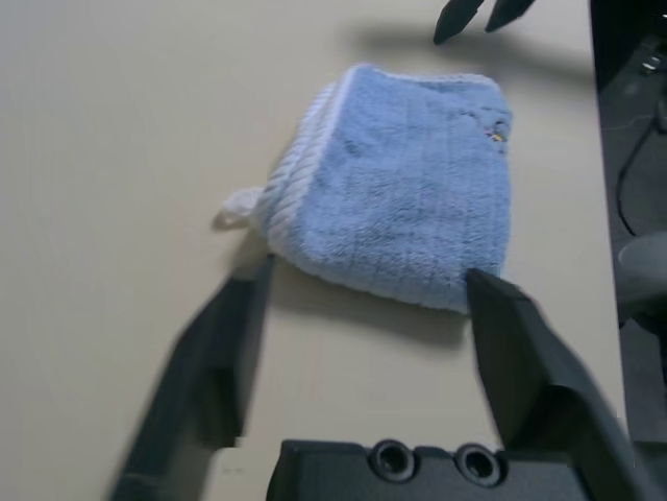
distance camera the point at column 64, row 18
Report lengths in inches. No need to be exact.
about 13 inches

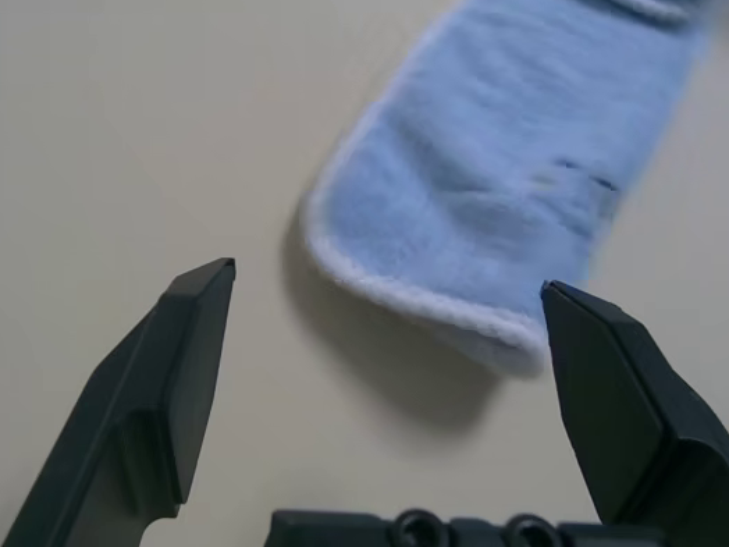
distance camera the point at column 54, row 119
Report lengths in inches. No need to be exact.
about 9 inches

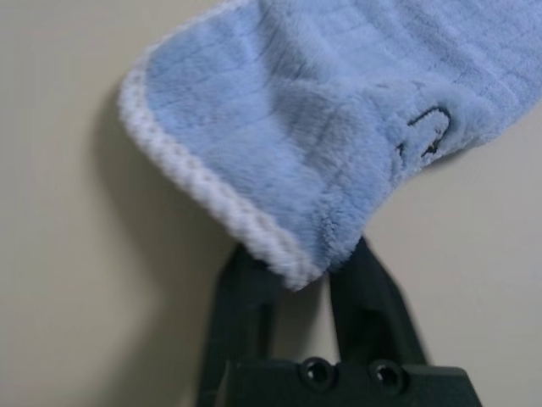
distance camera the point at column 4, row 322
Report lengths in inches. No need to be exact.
about 4 inches

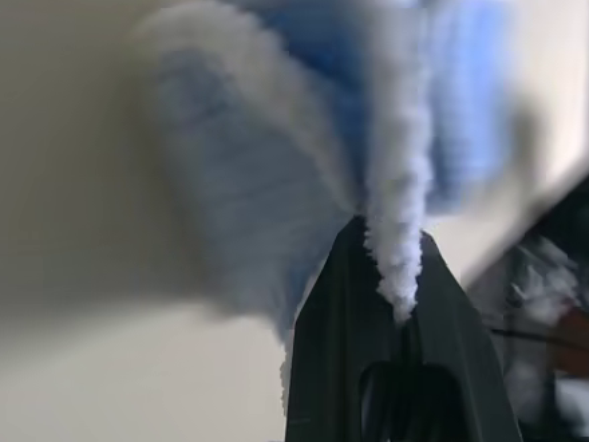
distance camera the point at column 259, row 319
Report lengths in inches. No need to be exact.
about 10 inches

